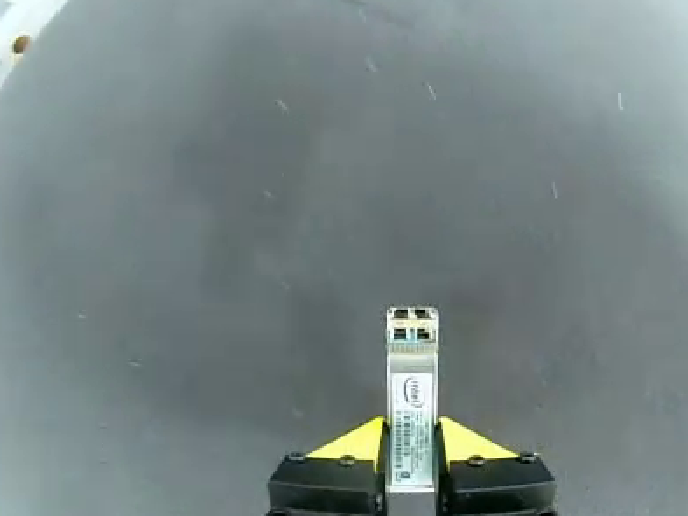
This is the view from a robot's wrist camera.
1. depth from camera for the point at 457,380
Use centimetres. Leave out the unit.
11.5
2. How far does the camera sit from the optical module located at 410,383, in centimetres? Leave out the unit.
9.9
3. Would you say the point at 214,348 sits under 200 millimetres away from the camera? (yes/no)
yes
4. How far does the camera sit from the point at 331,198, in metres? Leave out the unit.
0.133
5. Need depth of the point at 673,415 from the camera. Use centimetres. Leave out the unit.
10.0
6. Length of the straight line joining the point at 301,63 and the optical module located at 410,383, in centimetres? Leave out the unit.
13.8
